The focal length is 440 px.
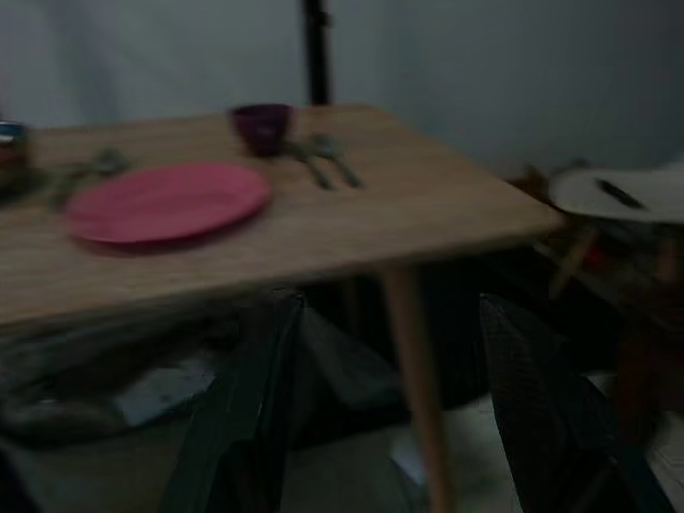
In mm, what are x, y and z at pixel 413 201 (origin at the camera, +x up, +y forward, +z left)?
(56, 447, -74)

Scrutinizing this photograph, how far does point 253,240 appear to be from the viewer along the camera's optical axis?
39.3 cm

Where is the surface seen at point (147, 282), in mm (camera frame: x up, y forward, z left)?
(-20, 339, 152)

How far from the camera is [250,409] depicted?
0.225ft

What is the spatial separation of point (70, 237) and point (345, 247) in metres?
0.270

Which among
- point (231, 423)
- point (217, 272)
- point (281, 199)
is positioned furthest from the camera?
point (281, 199)

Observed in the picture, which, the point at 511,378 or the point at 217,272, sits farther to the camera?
the point at 217,272

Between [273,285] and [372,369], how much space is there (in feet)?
2.522

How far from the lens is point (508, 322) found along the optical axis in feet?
0.296

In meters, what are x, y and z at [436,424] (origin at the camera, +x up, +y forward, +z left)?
(-0.238, 0.619, -0.134)

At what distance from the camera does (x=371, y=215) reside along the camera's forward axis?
425 mm

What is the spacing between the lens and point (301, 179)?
0.529 metres

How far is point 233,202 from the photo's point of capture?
460 millimetres

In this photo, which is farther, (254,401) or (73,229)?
(73,229)

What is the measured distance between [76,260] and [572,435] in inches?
16.11

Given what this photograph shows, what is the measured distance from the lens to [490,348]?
0.331 ft

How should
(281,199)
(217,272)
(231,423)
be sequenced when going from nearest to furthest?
(231,423) < (217,272) < (281,199)

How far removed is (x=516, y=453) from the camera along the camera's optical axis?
83mm

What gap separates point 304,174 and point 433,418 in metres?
0.381

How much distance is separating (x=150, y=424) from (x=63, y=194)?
13.63 inches

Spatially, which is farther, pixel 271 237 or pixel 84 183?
pixel 84 183

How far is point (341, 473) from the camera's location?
971 millimetres

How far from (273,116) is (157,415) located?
46.3 cm
